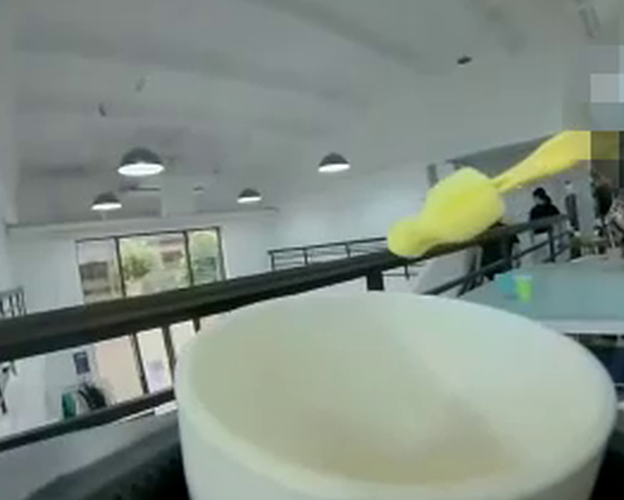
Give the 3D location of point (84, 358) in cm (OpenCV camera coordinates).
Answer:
(-440.6, 205.2, 638.5)

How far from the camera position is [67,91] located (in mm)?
4195

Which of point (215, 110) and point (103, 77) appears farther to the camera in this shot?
point (215, 110)

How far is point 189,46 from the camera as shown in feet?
12.833

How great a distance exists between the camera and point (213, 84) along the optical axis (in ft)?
15.924

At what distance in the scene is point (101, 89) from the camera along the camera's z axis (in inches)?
171.87

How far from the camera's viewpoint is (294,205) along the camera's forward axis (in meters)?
7.514

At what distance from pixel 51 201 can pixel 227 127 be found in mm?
3340

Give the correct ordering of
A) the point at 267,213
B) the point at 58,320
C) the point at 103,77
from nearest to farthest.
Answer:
the point at 58,320 < the point at 103,77 < the point at 267,213

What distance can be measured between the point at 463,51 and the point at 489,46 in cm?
39.5

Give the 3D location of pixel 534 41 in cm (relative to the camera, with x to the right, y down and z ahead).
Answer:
(309.9, -305.8, 403.4)

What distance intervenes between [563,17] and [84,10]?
5.513 m

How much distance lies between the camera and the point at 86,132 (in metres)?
5.388

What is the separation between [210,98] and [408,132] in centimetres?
322.7

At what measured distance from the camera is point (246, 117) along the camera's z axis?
6068mm

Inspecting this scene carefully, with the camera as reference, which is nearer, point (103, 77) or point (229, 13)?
point (229, 13)

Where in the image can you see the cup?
(394,470)

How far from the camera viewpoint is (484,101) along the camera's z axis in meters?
4.769
